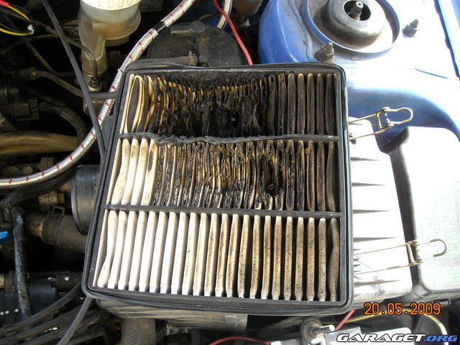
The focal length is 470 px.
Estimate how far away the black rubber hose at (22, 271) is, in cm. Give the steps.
Opposite edges: (15, 207), (25, 319)
Real size ≈ 13.8 cm
Size in pixels = √((25 − 15)² + (319 − 207)²) = 112 px
Depth = focal length × real size ÷ size in pixels = 470 × 13.8 ÷ 112 = 57.9 cm
